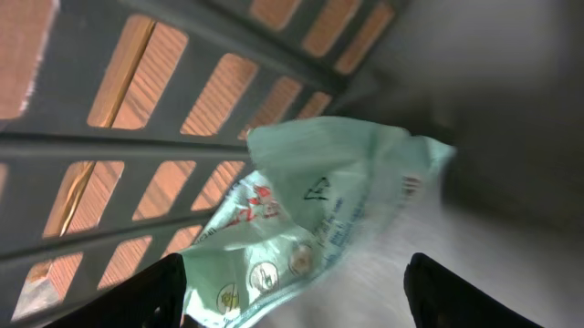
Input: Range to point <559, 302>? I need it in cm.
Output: Roughly 10.3 cm.
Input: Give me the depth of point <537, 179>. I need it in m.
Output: 0.104 m.
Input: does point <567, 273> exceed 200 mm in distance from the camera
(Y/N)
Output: N.
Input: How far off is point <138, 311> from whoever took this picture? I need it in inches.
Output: Roughly 2.7 in.
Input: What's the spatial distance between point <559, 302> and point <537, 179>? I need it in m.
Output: Best guess: 0.044 m.
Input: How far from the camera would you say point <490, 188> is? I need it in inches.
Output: It's about 4.4 in away.
